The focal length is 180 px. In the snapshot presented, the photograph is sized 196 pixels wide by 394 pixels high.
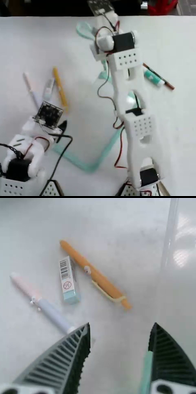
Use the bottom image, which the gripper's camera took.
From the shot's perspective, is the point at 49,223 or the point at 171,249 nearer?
the point at 171,249

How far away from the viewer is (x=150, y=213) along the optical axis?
230mm

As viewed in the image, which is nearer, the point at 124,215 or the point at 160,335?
the point at 160,335

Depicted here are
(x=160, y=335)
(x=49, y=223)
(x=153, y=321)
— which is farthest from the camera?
(x=49, y=223)

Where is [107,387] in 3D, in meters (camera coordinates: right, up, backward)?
(0.009, -0.086, -0.174)

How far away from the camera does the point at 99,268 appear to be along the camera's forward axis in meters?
0.226

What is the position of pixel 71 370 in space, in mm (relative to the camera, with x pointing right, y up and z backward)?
(-13, -36, -89)

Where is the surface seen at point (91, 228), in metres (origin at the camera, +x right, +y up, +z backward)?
(-0.008, 0.093, -0.254)

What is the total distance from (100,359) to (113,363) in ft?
0.047

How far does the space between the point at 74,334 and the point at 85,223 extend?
194 millimetres

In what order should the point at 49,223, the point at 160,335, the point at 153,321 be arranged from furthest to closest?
the point at 49,223
the point at 153,321
the point at 160,335

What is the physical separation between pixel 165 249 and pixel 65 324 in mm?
142

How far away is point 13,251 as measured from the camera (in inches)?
11.47

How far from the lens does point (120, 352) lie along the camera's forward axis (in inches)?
7.13

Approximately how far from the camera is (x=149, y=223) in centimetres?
22.5

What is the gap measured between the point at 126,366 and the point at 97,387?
3.5 cm

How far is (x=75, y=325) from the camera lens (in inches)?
8.18

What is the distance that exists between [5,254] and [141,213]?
21.2 cm

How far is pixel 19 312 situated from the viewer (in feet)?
0.784

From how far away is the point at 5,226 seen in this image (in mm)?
322

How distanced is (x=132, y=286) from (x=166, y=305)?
0.137 ft

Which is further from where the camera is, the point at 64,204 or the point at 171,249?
the point at 64,204

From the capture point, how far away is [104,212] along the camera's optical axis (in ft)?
0.842
